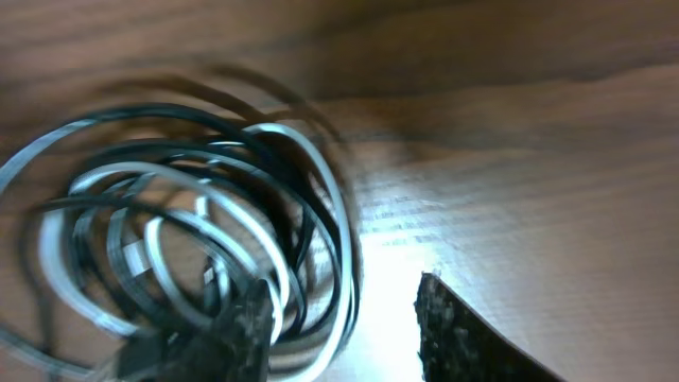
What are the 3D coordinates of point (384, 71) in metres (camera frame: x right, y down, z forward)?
(0.016, -0.040, 0.116)

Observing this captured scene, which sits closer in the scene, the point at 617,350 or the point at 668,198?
the point at 668,198

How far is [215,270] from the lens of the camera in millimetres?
146

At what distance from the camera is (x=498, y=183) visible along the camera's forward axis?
12.1 centimetres

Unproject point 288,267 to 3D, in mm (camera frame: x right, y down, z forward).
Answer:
(-19, 31, 136)

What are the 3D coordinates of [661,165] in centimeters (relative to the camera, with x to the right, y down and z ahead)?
(10.7, -0.8, 11.2)

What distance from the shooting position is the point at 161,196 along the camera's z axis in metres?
0.14

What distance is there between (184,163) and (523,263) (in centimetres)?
13.4

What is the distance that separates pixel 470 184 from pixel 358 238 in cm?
4.7

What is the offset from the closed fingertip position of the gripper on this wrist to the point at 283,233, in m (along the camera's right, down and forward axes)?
(-0.021, -0.017, 0.043)

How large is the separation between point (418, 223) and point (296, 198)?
4.7 centimetres

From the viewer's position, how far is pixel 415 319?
0.14 m

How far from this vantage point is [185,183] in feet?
0.42

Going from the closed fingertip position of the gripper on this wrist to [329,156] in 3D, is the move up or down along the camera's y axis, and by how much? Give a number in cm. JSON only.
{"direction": "up", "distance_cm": 4.7}

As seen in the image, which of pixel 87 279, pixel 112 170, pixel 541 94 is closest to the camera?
pixel 541 94

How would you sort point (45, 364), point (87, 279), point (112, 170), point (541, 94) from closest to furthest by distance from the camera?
point (541, 94) < point (112, 170) < point (87, 279) < point (45, 364)

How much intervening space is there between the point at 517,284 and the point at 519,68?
0.08 metres

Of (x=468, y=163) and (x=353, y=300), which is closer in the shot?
(x=468, y=163)

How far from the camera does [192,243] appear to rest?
0.15 m

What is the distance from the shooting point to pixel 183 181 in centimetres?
12.7

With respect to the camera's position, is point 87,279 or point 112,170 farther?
point 87,279

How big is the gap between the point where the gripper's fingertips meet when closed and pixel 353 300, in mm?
49

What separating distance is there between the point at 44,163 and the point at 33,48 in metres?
0.05

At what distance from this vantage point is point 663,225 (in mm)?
118

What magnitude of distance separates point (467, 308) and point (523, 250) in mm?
67

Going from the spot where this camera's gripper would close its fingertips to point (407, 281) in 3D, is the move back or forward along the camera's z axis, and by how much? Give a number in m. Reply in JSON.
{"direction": "forward", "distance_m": 0.044}

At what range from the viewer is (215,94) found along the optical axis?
0.414 ft
